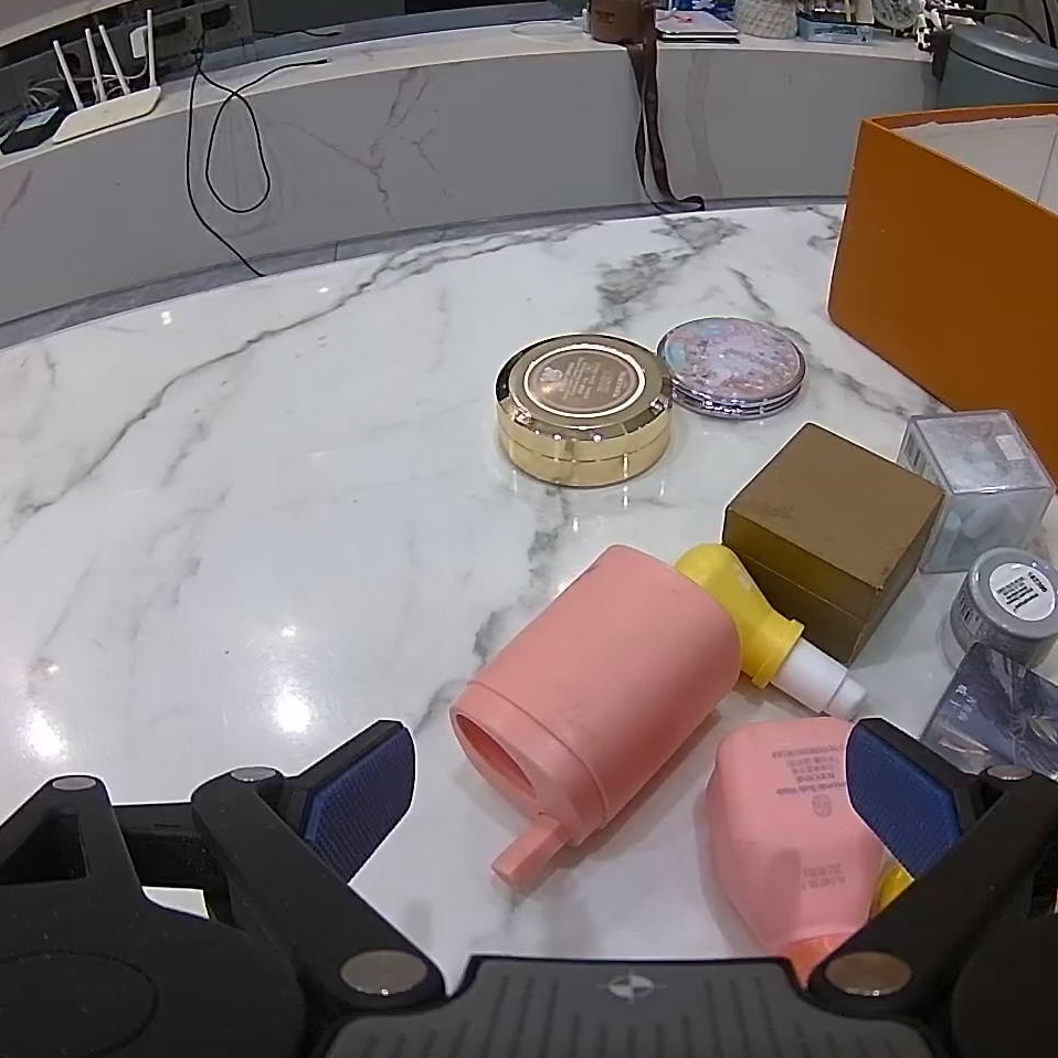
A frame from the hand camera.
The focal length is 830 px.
With left and right reversed by mistake, which of the yellow bottle @ (775, 654) or the gold compact would be picked as 'the one on the right'?
the gold compact
In the camera's view, which way would the gold compact need to slide to line up with the yellow bottle @ (775, 654): right or left?
right
A helper must lay a rope straight from the camera to one object. Which requires the shortest rope, the pink bottle @ (615, 674) or the gold compact?
the pink bottle
